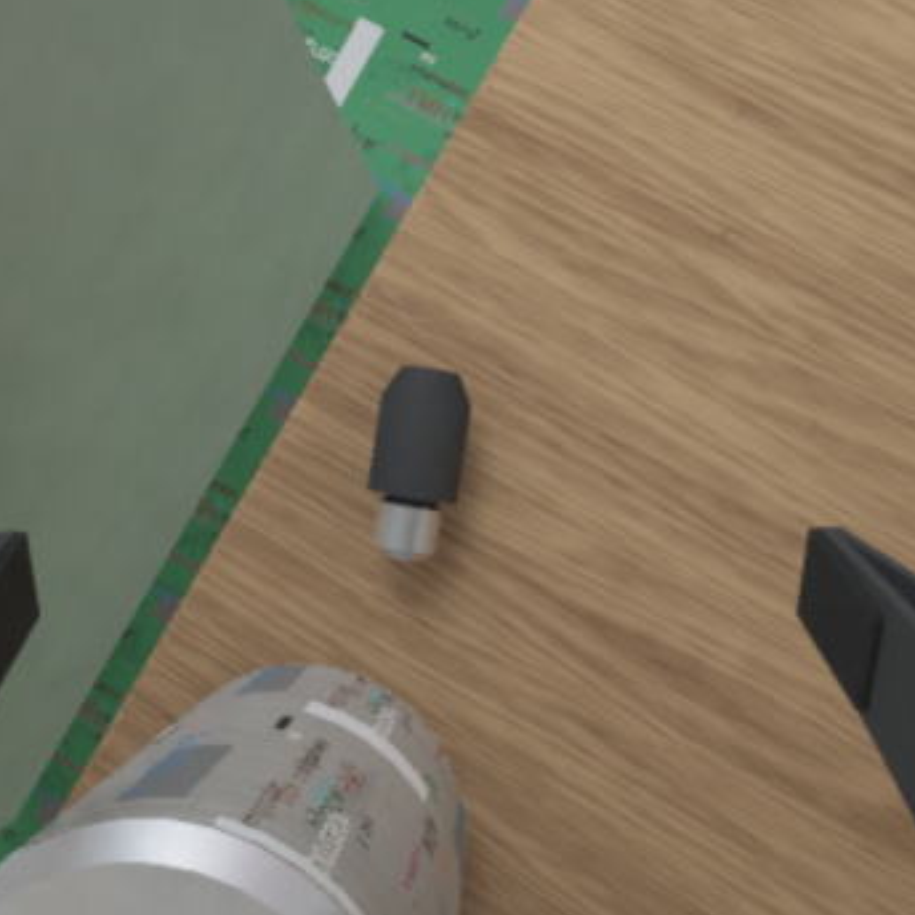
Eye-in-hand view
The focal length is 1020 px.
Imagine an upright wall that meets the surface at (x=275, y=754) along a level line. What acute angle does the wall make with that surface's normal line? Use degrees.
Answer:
90
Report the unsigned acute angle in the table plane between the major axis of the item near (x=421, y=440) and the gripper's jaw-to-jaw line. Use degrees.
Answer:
81
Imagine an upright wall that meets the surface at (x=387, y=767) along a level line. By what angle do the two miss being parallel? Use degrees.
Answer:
0
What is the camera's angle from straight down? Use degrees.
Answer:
3
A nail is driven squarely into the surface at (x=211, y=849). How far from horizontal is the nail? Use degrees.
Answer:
45
